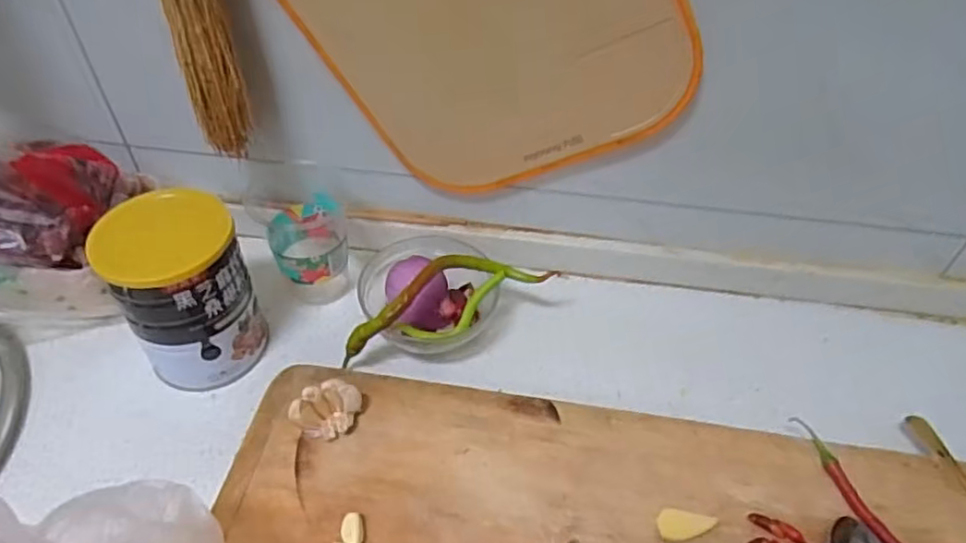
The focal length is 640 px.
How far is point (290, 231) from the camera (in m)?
0.572
